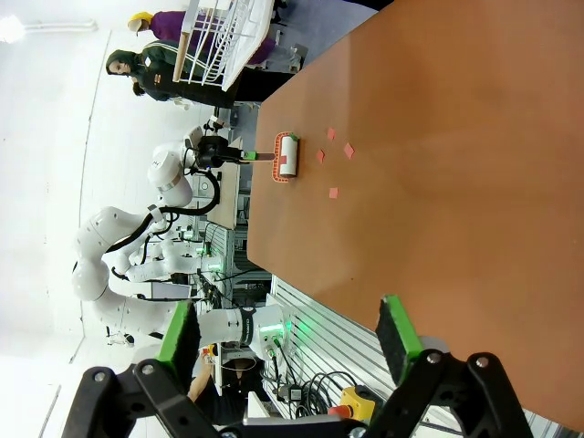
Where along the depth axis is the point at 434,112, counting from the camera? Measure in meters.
0.432 meters.
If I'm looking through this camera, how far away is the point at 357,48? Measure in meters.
0.627 meters.
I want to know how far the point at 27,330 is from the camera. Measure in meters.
3.356 meters.
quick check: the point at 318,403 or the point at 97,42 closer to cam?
The point at 318,403.
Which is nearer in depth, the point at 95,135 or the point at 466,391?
The point at 466,391.
